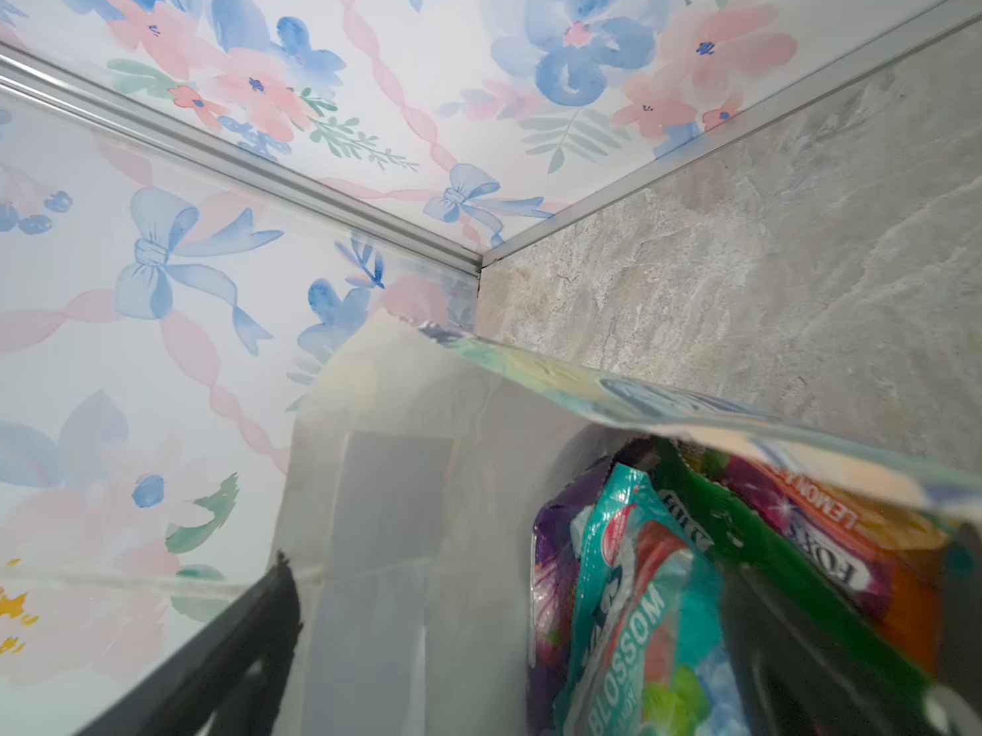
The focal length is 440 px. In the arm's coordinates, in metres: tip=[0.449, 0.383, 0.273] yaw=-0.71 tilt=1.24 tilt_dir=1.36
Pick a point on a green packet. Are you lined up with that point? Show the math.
Green packet: pixel (728, 530)
Spot straight below the gripper: (905, 598)
Offset right in the image ≈ -0.001 m
Offset up in the image ≈ 0.019 m
Image right, in the arm's axes = (cos(yaw), sin(yaw)) = (cos(-0.71), sin(-0.71)) = (0.758, -0.652)
Image up, in the arm's axes = (-sin(yaw), cos(yaw)) = (0.652, 0.758)
Move = offset right × image right + offset up × image up = -0.001 × (0.758, -0.652) + 0.019 × (0.652, 0.758) = (0.012, 0.015) m
Target = tip + move = (0.449, 0.383) + (0.012, 0.015) = (0.461, 0.398) m
Length of the move = √(0.012² + 0.015²) = 0.019 m
Lined up (within 0.02 m)? 0.019 < 0.02, so yes
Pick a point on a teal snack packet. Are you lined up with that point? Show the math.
Teal snack packet: pixel (649, 665)
Spot straight below the gripper: (905, 598)
Offset right in the image ≈ -0.027 m
Offset up in the image ≈ -0.018 m
Image right, in the arm's axes = (cos(yaw), sin(yaw)) = (cos(-0.71), sin(-0.71)) = (0.758, -0.652)
Image up, in the arm's axes = (-sin(yaw), cos(yaw)) = (0.652, 0.758)
Move = offset right × image right + offset up × image up = -0.027 × (0.758, -0.652) + (-0.018) × (0.652, 0.758) = (-0.032, 0.004) m
Target = tip + move = (0.449, 0.383) + (-0.032, 0.004) = (0.417, 0.387) m
Length of the move = √((-0.032)² + 0.004²) = 0.032 m
Lined up (within 0.02 m)? 0.032 ≥ 0.02, so no
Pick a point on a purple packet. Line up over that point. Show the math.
Purple packet: pixel (556, 563)
Spot straight below the gripper: (905, 598)
Offset right in the image ≈ -0.079 m
Offset up in the image ≈ 0.014 m
Image right, in the arm's axes = (cos(yaw), sin(yaw)) = (cos(-0.71), sin(-0.71)) = (0.758, -0.652)
Image up, in the arm's axes = (-sin(yaw), cos(yaw)) = (0.652, 0.758)
Move = offset right × image right + offset up × image up = -0.079 × (0.758, -0.652) + 0.014 × (0.652, 0.758) = (-0.051, 0.062) m
Target = tip + move = (0.449, 0.383) + (-0.051, 0.062) = (0.398, 0.445) m
Length of the move = √((-0.051)² + 0.062²) = 0.080 m
Already lined up (within 0.02 m)? 0.080 ≥ 0.02, so no
